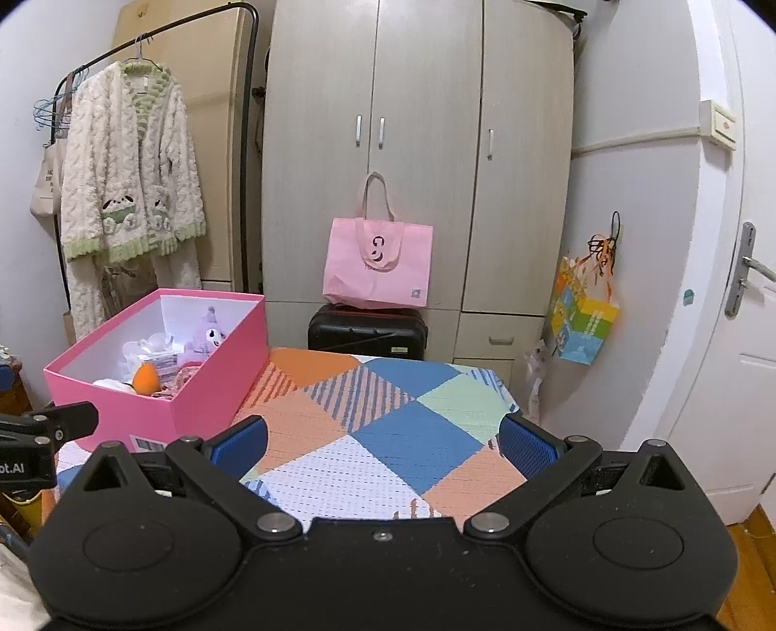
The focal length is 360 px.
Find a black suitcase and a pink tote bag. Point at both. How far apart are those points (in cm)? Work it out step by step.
Black suitcase: at (366, 332), depth ≈ 103.0 cm
Pink tote bag: at (379, 267), depth ≈ 105.0 cm
Difference in the image plane ≈ 19.5 cm
Depth difference = 105.0 − 103.0 = 2.0 cm
Total distance = √(difference in the image plane² + depth difference²) = √(19.5² + 2.0²) = 19.6 cm
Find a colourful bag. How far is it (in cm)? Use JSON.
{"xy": [582, 315], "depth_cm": 80.3}
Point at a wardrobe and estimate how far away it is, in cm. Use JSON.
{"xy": [417, 145], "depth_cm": 101.0}
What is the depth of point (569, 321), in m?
0.863
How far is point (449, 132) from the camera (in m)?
0.991
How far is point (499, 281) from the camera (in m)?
1.200
